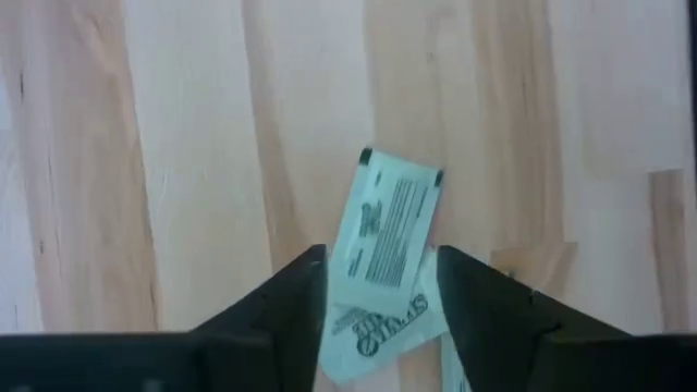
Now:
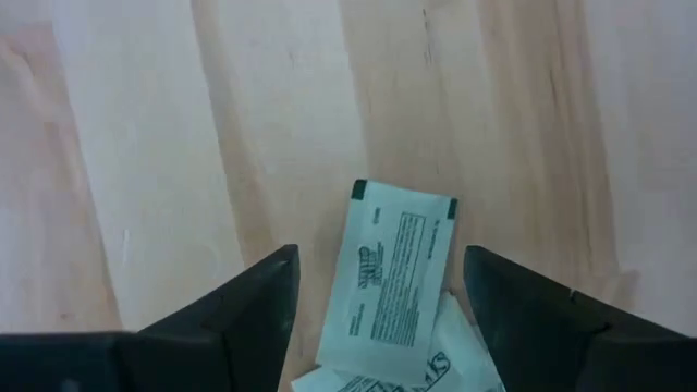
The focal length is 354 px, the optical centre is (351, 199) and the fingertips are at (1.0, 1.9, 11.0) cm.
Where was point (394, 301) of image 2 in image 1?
[387, 249]
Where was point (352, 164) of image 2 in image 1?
[361, 135]
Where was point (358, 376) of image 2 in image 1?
[354, 309]
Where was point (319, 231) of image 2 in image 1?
[329, 185]
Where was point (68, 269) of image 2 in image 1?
[113, 206]
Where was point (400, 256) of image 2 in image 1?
[394, 213]
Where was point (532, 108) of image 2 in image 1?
[506, 101]
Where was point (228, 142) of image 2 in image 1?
[260, 108]
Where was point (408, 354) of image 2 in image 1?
[395, 294]
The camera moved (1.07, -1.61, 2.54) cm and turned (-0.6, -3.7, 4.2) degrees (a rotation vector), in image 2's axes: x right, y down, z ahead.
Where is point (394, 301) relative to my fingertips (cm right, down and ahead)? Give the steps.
In image 1: (387, 249)
Lens distortion: small
Without the rotation = (387, 249) rotated by (0.6, 3.7, -4.2) degrees = (414, 242)
Shift in y = 242 - 301 = -59 px
Pixels from centre = 242 - 199 = 43 px
Depth = (focal length * move down - pixels from centre * move ahead) / shift = (354 * (-1.61) - 43 * 2.54) / (-59) = (-569.94 - 109.22) / (-59) = -679.16 / (-59) = 11.5 cm
Right of the camera = (x - centre x) * depth / focal length = (394 - 351) * 11.5 / 354 = 1.4 cm
Down from the camera = (y - centre y) * depth / focal length = (301 - 199) * 11.5 / 354 = 3.3 cm
Offset = (right, down, depth) - fingertips = (1.4, 3.3, 11.5) - (1.0, 1.9, 11.0) = (0.4, 1.4, 0.5) cm
Between the fingers? maybe
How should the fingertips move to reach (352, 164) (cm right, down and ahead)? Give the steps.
In image 1: (361, 135)
Lens distortion: small
Without the rotation = (361, 135) rotated by (0.6, 3.7, -4.2) degrees = (379, 130)
Shift in y = 130 - 164 = -34 px
Pixels from centre = 130 - 199 = -69 px
Depth = (focal length * move down - pixels from centre * move ahead) / shift = (354 * (-1.61) - (-69) * 2.54) / (-34) = (-569.94 - (-175.26)) / (-34) = -394.68 / (-34) = 11.6 cm
Right of the camera = (x - centre x) * depth / focal length = (352 - 351) * 11.6 / 354 = 0.0 cm
Down from the camera = (y - centre y) * depth / focal length = (164 - 199) * 11.6 / 354 = -1.1 cm
Offset = (right, down, depth) - fingertips = (0.0, -1.1, 11.6) - (1.0, 1.9, 11.0) = (-1.0, -3.0, 0.6) cm
Between the fingers? no
